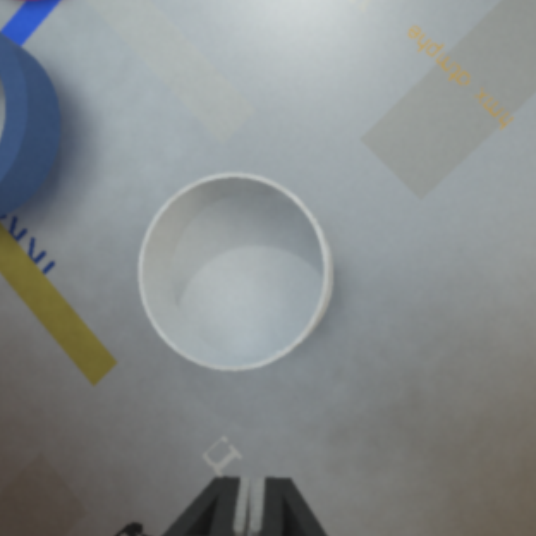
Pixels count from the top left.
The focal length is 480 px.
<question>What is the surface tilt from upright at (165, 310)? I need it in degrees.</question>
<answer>2</answer>
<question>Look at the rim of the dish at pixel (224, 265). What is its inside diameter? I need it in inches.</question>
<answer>3.1</answer>
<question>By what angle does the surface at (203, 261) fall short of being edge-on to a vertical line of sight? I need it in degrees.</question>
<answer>90</answer>
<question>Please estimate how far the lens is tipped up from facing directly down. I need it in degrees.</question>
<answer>14</answer>
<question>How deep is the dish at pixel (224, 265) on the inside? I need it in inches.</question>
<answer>1.1</answer>
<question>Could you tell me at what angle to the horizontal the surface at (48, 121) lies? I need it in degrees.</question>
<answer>90</answer>
